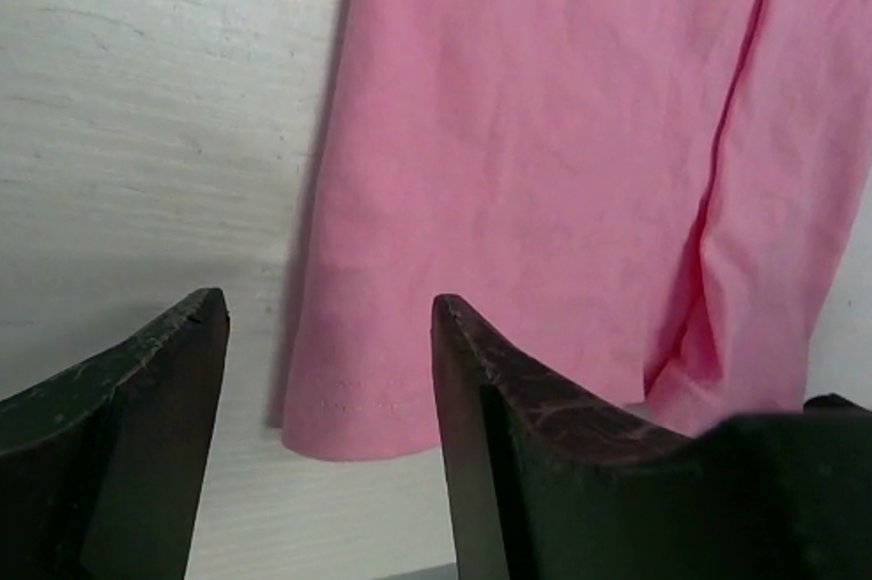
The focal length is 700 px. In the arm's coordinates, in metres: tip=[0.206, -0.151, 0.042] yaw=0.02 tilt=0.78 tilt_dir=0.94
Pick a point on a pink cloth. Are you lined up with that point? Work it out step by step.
Pink cloth: at (630, 15)
Where the gripper would land if lowered straight down: (271, 268)
Offset right in the image ≈ 0.111 m
Offset up in the image ≈ 0.061 m
Image right, in the arm's axes = (cos(yaw), sin(yaw)) = (cos(0.02), sin(0.02)) = (1.000, 0.020)
Image up, in the arm's axes = (-sin(yaw), cos(yaw)) = (-0.020, 1.000)
Move = offset right × image right + offset up × image up = 0.111 × (1.000, 0.020) + 0.061 × (-0.020, 1.000) = (0.110, 0.063) m
Target = tip + move = (0.206, -0.151) + (0.110, 0.063) = (0.316, -0.088) m
Length of the move = √(0.110² + 0.063²) = 0.127 m
Lined up (within 0.02 m)? 0.127 ≥ 0.02, so no
